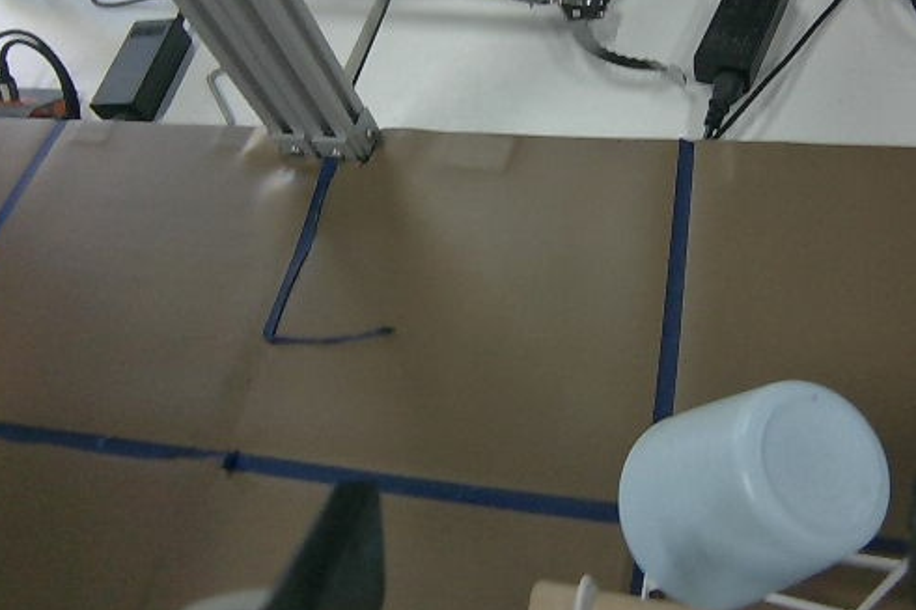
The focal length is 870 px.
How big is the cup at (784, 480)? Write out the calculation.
Physical size: about 10.0 cm
Opposite edges: (627, 543), (878, 443)
Size in pixels = sqrt((878 - 627)^2 + (543 - 443)^2) = 270 px
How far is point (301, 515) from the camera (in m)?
0.455
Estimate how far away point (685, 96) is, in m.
0.670
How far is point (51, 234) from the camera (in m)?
0.600
